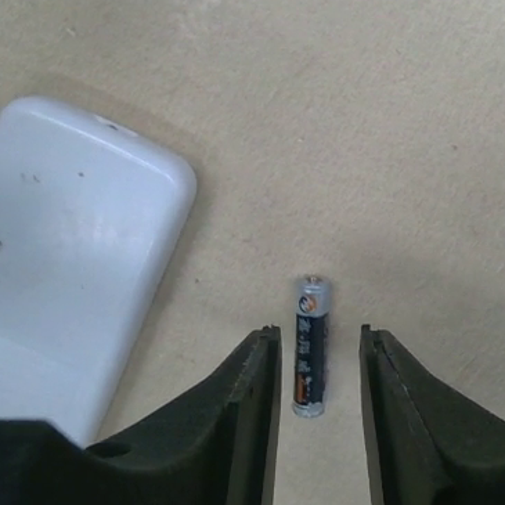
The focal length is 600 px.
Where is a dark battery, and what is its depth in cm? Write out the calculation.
Position in the image: (311, 296)
Edges: (311, 417), (313, 276)
Size in pixels = sqrt((313 - 311)^2 + (417 - 276)^2) = 141 px
True size: about 4.4 cm
Distance from the camera = focal length * true size / size in pixels = 600 * 4.4 / 141 = 18.7 cm
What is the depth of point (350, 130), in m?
0.170
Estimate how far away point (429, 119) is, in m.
0.169
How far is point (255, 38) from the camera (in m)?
0.165
